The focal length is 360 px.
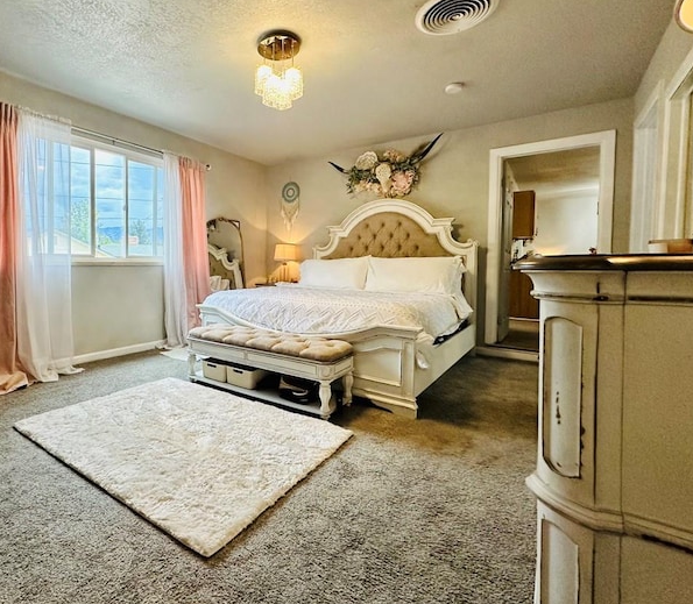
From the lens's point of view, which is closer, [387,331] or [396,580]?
[396,580]

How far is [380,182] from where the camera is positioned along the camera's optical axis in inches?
176

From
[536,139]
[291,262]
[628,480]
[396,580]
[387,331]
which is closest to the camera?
[628,480]

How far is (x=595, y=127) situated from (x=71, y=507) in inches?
182

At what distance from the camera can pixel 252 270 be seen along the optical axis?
17.7ft

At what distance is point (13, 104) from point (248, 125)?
1.94m

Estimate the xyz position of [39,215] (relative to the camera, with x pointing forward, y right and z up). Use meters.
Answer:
(3.08, -2.59, 0.73)

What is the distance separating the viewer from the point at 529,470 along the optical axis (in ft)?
5.73

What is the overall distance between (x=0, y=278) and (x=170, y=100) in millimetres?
2059

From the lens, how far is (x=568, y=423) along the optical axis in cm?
61

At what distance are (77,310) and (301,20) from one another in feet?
10.4

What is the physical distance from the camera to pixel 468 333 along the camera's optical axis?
3670 millimetres

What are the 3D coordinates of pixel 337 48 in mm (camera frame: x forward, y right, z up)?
(2507, -64, 1754)

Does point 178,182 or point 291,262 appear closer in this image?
point 178,182

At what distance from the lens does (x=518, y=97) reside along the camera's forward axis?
10.6 feet

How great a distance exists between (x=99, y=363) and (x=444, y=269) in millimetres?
3487

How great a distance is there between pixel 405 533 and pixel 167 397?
1960 millimetres

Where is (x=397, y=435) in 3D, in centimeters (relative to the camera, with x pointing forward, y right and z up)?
(211, 30, -78)

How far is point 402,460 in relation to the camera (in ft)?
6.05

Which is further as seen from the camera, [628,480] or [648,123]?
[648,123]

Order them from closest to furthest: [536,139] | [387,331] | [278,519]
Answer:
1. [278,519]
2. [387,331]
3. [536,139]

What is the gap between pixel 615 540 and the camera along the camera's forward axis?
0.59 metres

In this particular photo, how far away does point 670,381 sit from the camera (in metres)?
0.54
